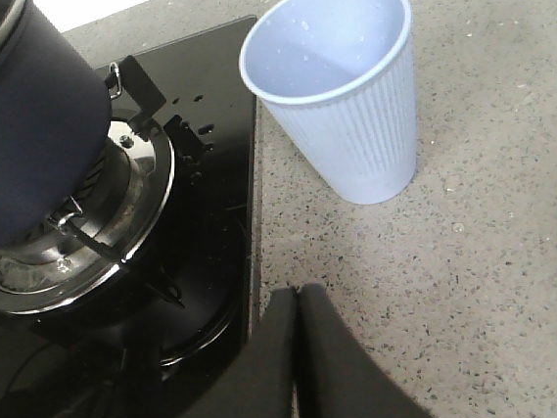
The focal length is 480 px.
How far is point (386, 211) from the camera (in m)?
0.283
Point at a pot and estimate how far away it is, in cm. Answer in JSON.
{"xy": [34, 116], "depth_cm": 25.2}
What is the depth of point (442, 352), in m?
0.229
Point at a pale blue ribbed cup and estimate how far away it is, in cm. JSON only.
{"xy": [345, 95], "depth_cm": 20.4}
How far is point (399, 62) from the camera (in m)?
0.209
